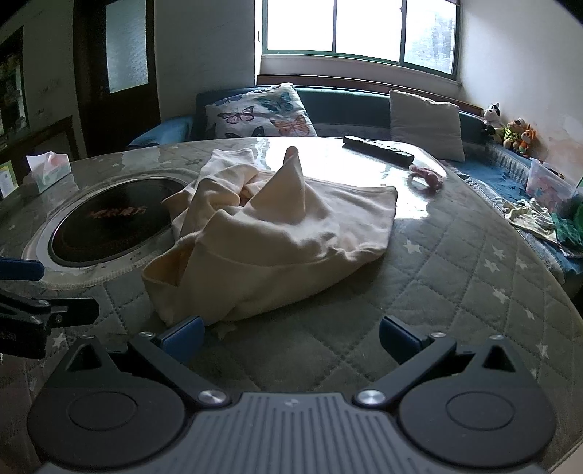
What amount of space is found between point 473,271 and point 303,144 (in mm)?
439

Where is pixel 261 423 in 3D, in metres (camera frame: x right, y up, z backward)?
(-0.006, -0.036, -0.049)

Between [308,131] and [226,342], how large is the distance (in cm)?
158.5

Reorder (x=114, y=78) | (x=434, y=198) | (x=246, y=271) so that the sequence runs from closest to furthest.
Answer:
(x=246, y=271) < (x=434, y=198) < (x=114, y=78)

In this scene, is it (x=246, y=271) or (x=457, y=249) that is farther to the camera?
(x=457, y=249)

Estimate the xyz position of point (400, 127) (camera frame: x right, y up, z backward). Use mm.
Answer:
(765, 880, -1653)

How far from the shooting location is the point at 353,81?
1.934 meters

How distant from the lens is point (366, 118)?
171.8 centimetres

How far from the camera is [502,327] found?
0.601 feet

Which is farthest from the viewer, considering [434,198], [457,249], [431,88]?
[431,88]

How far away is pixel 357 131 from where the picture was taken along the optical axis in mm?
1755

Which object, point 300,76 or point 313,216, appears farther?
point 300,76

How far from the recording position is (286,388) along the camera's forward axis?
15.7 cm

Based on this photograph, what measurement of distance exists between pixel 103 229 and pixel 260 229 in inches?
9.97

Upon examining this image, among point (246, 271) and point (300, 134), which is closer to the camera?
point (246, 271)

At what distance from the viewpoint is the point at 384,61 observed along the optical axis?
2104mm

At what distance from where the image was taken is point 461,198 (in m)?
0.380

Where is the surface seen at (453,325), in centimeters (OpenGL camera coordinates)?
(13.3, -5.9, -19.0)

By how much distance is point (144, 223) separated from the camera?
310mm

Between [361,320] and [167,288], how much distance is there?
148 mm

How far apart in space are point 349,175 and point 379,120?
1634 millimetres

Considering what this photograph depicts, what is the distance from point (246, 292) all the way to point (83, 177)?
1.835ft

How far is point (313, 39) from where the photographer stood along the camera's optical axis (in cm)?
201.5
